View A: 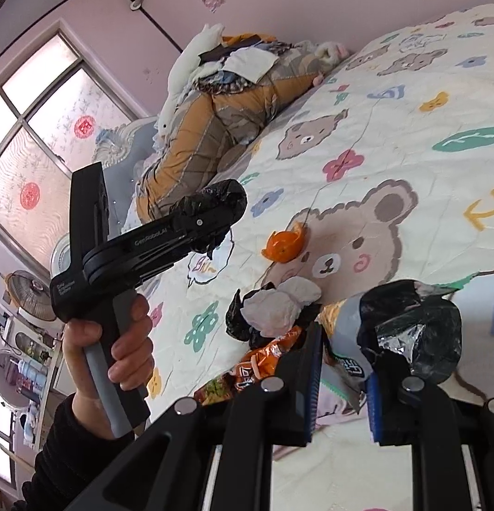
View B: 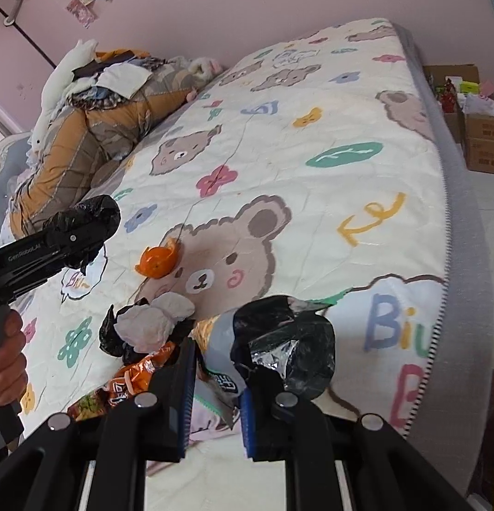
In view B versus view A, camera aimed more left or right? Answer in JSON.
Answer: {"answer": "right"}
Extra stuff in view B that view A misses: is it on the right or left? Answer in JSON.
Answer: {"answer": "right"}
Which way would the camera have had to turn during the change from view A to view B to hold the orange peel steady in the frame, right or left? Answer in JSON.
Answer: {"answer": "left"}
